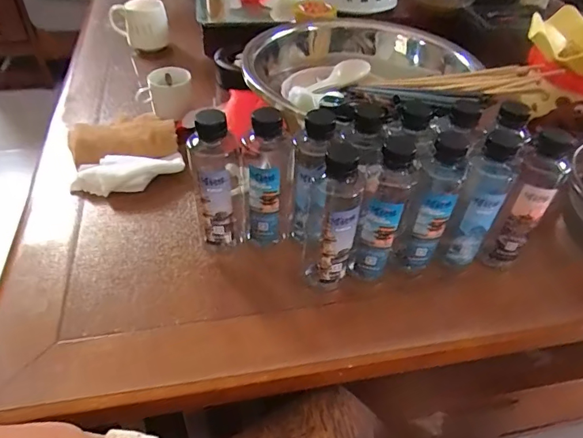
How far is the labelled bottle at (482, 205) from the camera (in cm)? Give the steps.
Edges: (507, 130), (460, 265)
Real span ≈ 16.0 cm
Span in the image = sqrt((507 - 460)^2 + (265 - 130)^2) = 143 px
Focal length ≈ 450 px
Distance from the camera = focal length * real span / span in the image = 450 * 16.0 / 143 = 50.3 cm
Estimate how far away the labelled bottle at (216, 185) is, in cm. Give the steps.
Edges: (209, 108), (224, 246)
Real span ≈ 15.9 cm
Span in the image = sqrt((224 - 209)^2 + (246 - 108)^2) = 139 px
Distance from the camera = focal length * real span / span in the image = 450 * 15.9 / 139 = 51.5 cm
